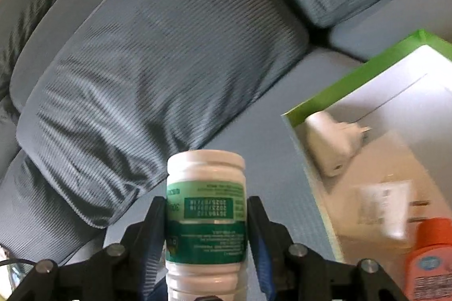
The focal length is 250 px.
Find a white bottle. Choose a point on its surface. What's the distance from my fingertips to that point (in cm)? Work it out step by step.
Where the fingertips would meet: pixel (210, 212), depth: about 12.9 cm
White bottle: pixel (206, 238), depth: about 9.3 cm
Forward = object depth - fingertip depth = 9.3 - 12.9 = -3.6 cm
Right of the fingertips: about -0.2 cm
Down from the fingertips: about 0.1 cm
Total distance = sqrt(forward^2 + right^2 + down^2) = sqrt((-3.6)^2 + (-0.2)^2 + 0.1^2) = 3.6 cm
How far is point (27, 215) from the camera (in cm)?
52.5
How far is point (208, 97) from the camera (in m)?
0.407
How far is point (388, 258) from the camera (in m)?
0.138
